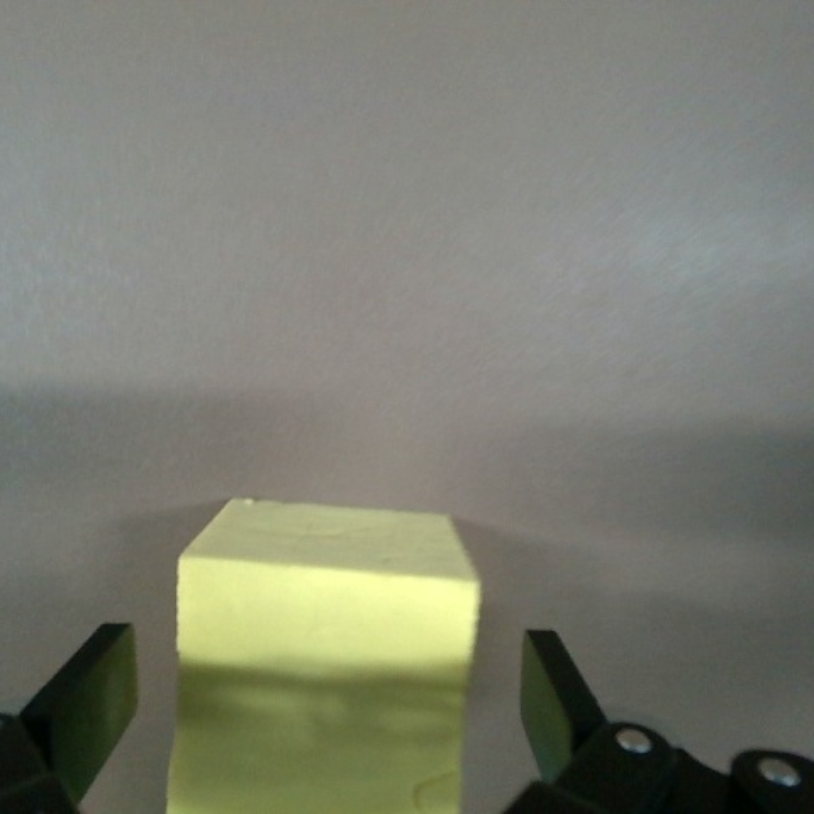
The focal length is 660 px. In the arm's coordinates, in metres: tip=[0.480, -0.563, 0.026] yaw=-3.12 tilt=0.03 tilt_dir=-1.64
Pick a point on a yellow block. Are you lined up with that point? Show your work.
Yellow block: at (324, 653)
Where the gripper would land: (330, 662)
Error right in the image ≈ 0.001 m
Error up in the image ≈ 0.016 m
Image right, in the arm's axes = (cos(yaw), sin(yaw)) = (cos(-3.12), sin(-3.12)) = (-1.000, -0.022)
Image up, in the arm's axes = (-sin(yaw), cos(yaw)) = (0.022, -1.000)
Move = error right × image right + error up × image up = 0.001 × (-1.000, -0.022) + 0.016 × (0.022, -1.000) = (-0.001, -0.016) m
Goal = tip + move = (0.480, -0.563) + (-0.001, -0.016) = (0.479, -0.579) m
Length of the move = √((-0.001)² + (-0.016)²) = 0.016 m
Lined up (within 0.02 m)? 0.016 < 0.02, so yes
